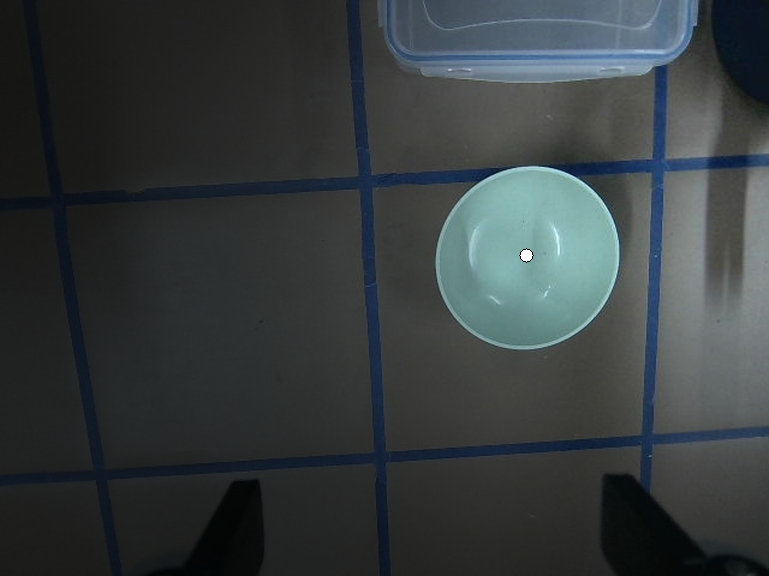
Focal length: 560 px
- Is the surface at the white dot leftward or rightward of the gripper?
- right
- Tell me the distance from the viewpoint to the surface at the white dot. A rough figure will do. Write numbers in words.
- forty-six centimetres
